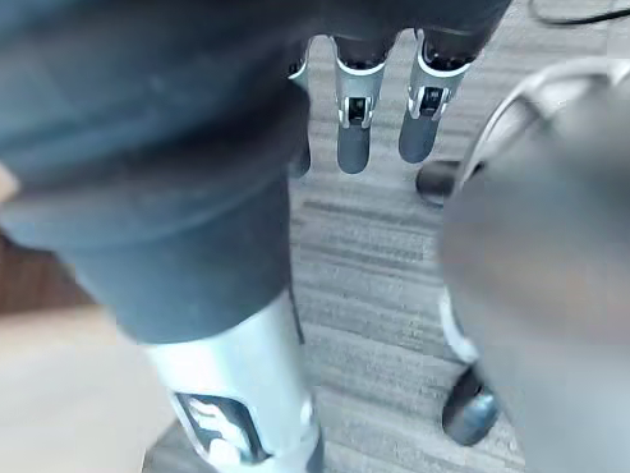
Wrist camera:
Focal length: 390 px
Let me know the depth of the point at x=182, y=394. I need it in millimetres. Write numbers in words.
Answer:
Sixty-nine millimetres.
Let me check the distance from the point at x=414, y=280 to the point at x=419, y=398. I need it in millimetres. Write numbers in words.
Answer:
One hundred eighty-five millimetres.
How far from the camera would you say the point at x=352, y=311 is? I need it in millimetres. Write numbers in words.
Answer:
Six hundred thirty-seven millimetres.
